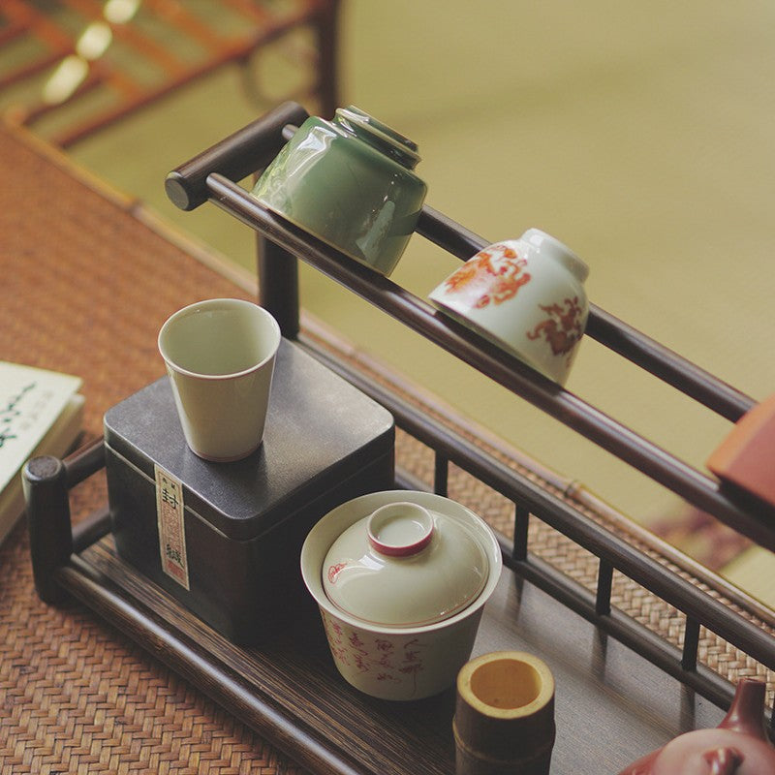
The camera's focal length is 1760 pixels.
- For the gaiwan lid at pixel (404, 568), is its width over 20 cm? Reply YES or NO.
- NO
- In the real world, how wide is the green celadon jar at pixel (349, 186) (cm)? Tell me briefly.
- The breadth of the green celadon jar at pixel (349, 186) is about 7.4 cm.
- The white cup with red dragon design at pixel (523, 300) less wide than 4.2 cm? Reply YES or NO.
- NO
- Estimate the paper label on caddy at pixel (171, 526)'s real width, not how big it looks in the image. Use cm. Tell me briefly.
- The paper label on caddy at pixel (171, 526) is roughly 1.3 cm across.
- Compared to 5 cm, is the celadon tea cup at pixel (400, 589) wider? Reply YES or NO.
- YES
